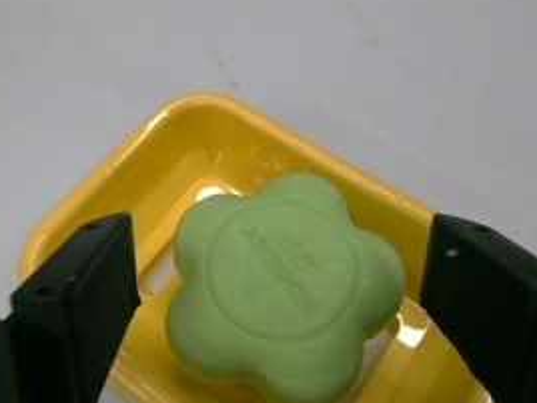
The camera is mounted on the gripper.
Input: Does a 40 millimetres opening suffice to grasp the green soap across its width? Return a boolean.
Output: false
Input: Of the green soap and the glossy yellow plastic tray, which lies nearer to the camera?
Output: the green soap
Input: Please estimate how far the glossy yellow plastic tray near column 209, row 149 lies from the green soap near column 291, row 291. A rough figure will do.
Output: 74 millimetres
